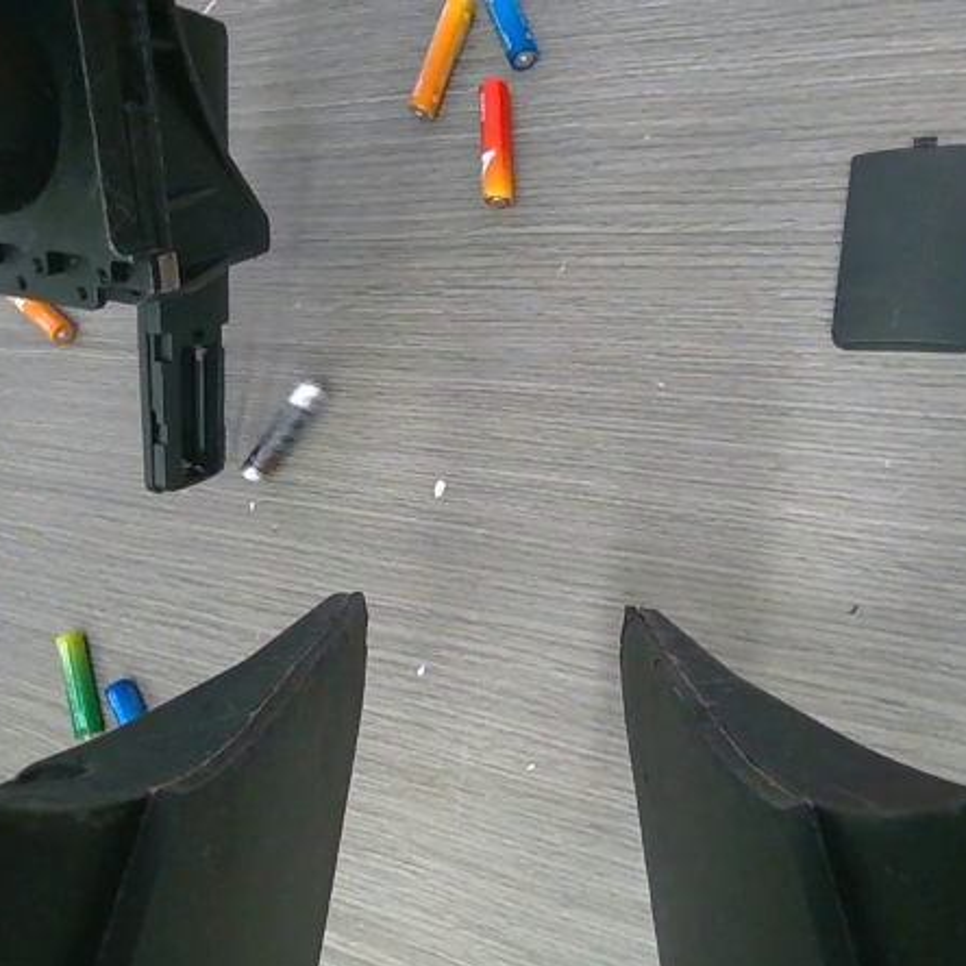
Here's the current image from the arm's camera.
- fingertips to the green battery at (83, 708): 25.8 centimeters.
- the small dark battery at (301, 407) from gripper fingertips: 19.4 centimeters.
- the blue battery at (518, 44) approach depth from the gripper tips: 22.5 centimeters.
- the blue battery at (518, 44) lateral offset from jaws: Right 0.6 centimeters.
- depth to the orange battery at (494, 103): 28.7 centimeters.
